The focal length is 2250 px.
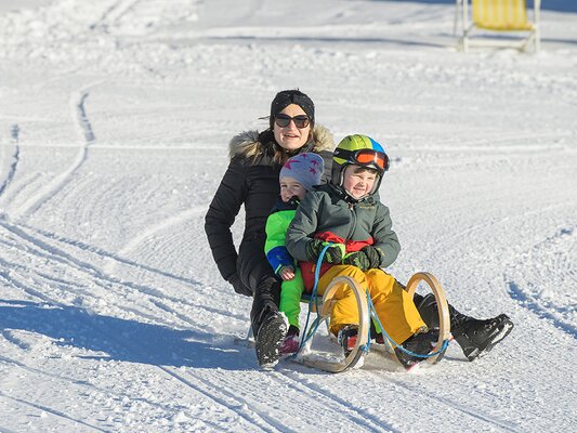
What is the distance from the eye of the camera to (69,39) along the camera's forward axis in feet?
107

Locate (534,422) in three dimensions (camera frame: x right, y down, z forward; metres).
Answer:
(0.98, 0.82, 8.98)

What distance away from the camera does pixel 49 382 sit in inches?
377

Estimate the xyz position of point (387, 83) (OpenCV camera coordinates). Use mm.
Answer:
(1210, -1629, 27689)

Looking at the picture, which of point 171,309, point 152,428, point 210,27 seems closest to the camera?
point 152,428

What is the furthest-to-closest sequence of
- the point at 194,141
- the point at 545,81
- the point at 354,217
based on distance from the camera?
the point at 545,81 > the point at 194,141 > the point at 354,217

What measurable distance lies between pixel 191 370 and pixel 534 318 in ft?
8.96

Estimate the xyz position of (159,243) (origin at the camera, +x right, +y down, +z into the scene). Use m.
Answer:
(-0.86, 0.18, 15.06)

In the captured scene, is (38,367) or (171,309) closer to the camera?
(38,367)

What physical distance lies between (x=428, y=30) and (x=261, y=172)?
25.5 meters

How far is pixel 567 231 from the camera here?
53.0 ft

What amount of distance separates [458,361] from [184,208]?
640 cm

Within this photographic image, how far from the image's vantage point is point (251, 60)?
2956 cm

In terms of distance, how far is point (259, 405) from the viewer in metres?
9.14

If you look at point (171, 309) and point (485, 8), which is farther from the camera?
point (485, 8)

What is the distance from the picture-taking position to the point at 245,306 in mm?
12476

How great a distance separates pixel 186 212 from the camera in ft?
54.4

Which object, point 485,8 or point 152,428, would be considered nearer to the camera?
point 152,428

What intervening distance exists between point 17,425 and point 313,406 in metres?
1.29

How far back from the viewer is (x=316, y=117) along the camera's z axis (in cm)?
2338

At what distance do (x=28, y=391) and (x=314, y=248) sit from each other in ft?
4.88

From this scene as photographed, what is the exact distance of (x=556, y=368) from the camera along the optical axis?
1047 centimetres

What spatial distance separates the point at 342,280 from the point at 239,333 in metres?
1.85
